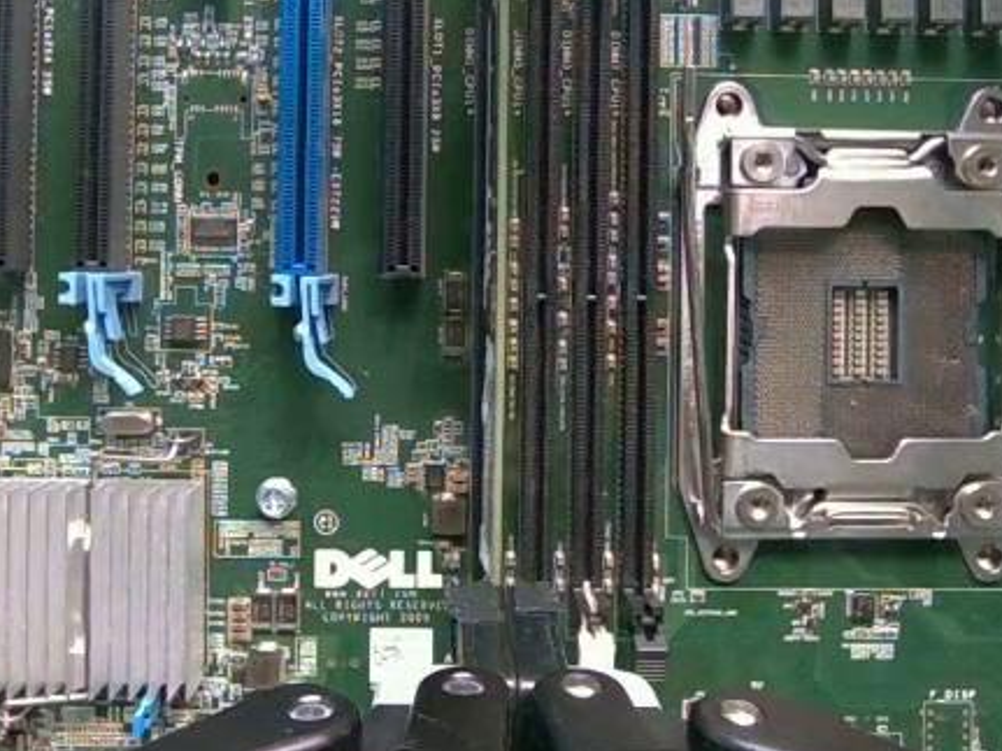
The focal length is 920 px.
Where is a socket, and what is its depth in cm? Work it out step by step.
Location: (868, 324)
Edges: (864, 138), (864, 540)
Size in pixels = 540 - 138 = 402 px
Real size ≈ 8.3 cm
Depth = focal length · real size / size in pixels = 920 · 8.3 / 402 = 19.0 cm
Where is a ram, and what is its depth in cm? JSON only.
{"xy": [491, 277], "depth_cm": 17.8}
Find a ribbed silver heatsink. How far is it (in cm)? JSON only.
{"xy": [89, 580], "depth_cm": 18.1}
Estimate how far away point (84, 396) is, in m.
0.190
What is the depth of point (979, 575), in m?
0.191
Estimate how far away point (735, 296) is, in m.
0.188
